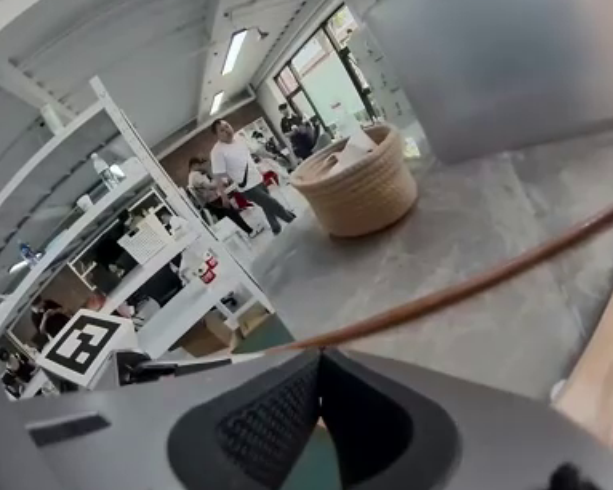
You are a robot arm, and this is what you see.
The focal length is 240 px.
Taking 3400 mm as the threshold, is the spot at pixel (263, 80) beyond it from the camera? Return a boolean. True
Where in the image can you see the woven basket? (357, 183)
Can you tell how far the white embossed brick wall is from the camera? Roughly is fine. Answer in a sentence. This photo doesn't show any white embossed brick wall.
